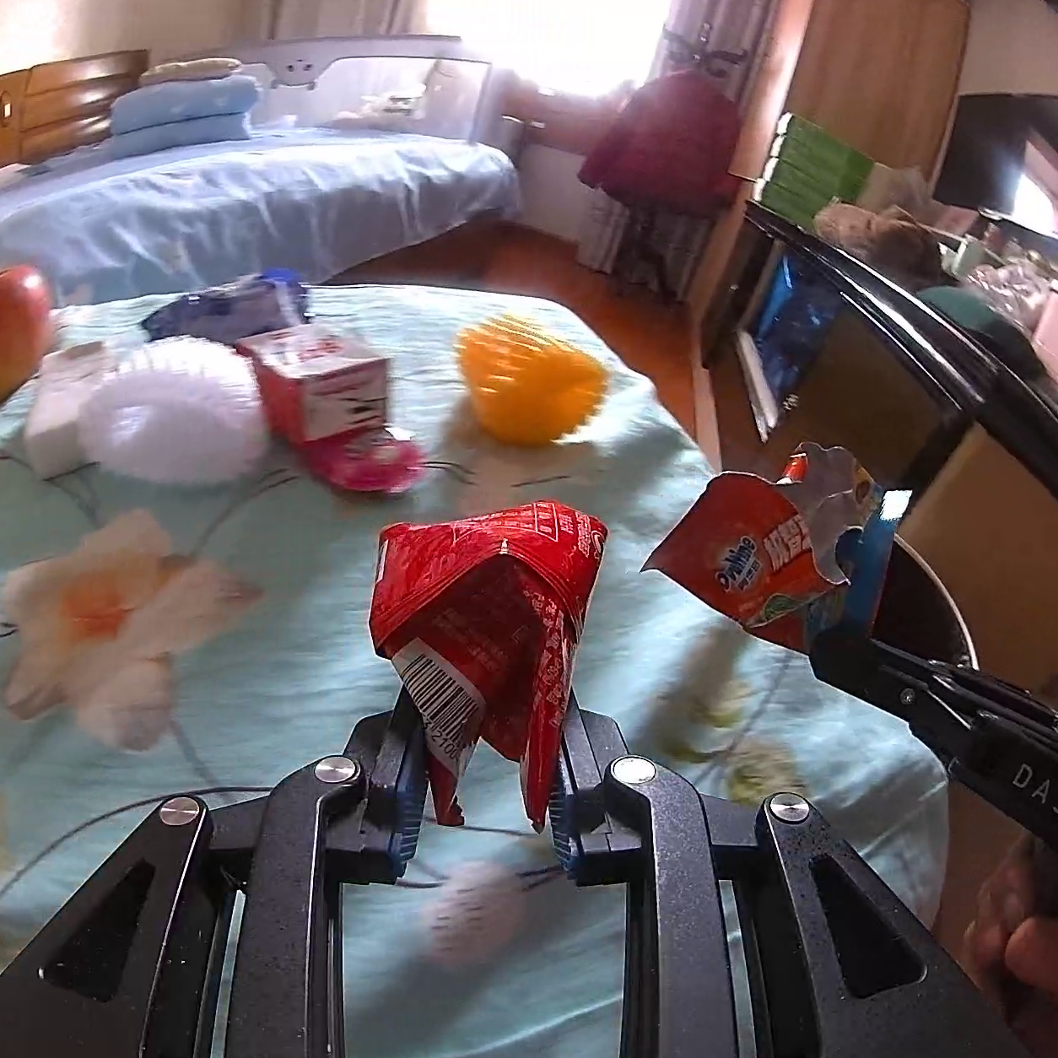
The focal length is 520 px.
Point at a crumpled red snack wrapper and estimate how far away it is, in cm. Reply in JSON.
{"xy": [486, 605], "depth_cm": 9.4}
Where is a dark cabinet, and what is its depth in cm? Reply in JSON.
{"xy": [887, 343], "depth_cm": 42.1}
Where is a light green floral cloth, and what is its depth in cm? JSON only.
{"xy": [85, 664], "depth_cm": 13.9}
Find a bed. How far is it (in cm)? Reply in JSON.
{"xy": [212, 208], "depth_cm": 50.6}
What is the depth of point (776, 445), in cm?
70.0
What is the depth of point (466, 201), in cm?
125.3
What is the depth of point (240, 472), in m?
0.20
